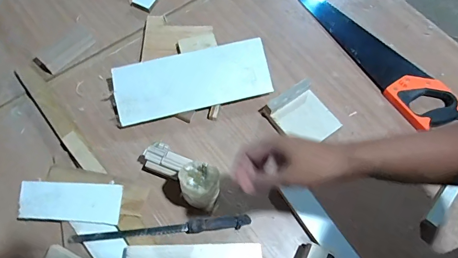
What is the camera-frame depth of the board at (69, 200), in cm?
58.4
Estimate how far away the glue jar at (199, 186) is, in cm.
57.8
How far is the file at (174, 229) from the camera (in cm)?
59.1
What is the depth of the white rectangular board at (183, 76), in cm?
68.8
